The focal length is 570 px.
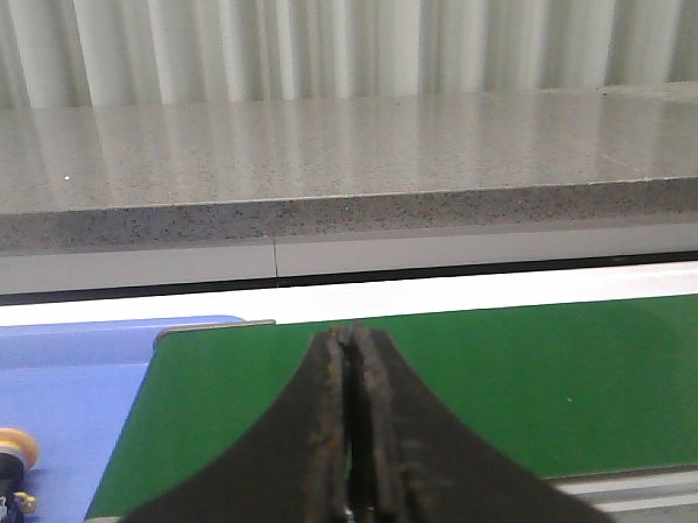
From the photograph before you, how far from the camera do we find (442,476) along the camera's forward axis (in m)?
0.068

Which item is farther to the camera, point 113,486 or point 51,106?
point 51,106

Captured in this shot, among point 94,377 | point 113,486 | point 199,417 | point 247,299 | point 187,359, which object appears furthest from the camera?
point 247,299

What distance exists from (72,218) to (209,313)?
6.06 inches

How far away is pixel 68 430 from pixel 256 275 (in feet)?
0.765

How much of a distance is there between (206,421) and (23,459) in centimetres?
13.1

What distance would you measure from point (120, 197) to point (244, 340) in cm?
27.6

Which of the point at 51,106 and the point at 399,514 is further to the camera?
the point at 51,106

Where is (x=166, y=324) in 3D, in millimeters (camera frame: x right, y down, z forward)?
(-146, 50, 459)

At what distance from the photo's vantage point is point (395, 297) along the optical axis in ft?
1.769

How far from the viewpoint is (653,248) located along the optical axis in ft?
1.980

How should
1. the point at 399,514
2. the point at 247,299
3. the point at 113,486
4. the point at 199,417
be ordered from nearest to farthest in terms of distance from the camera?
the point at 399,514
the point at 113,486
the point at 199,417
the point at 247,299

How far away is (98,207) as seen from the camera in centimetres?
53.3

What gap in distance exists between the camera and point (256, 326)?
0.377m

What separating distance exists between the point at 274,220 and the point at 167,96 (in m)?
0.588

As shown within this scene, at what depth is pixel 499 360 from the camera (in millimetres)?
334

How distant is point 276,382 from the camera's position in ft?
1.062

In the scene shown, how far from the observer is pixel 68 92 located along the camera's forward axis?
1.021m

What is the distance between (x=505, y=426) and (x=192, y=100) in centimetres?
90.8

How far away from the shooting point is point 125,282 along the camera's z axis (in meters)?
0.572

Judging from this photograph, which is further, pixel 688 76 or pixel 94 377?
pixel 688 76

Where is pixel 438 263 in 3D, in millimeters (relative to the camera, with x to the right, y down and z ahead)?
(93, 2, 591)

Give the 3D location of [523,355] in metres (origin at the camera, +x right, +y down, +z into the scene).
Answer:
(0.102, 0.055, 0.337)
